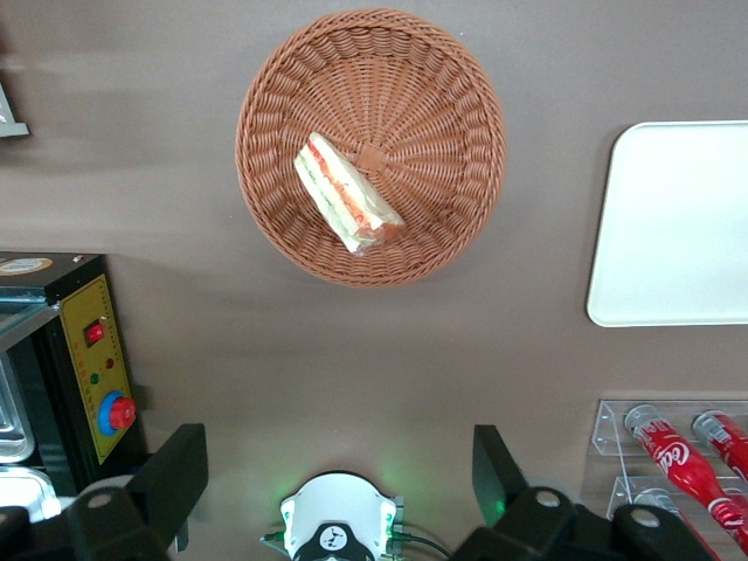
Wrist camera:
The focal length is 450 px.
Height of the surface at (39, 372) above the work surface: 13.5 cm.
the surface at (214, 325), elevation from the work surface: 0.0 cm.
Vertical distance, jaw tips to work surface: 43.2 cm.
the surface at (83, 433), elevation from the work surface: 11.9 cm.
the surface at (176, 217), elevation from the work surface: 0.0 cm.
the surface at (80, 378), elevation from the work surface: 10.6 cm.
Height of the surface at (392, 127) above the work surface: 1.7 cm.
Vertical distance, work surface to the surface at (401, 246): 2.0 cm.
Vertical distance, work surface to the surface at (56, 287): 10.4 cm.
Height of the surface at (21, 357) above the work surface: 13.3 cm.
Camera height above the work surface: 56.4 cm.
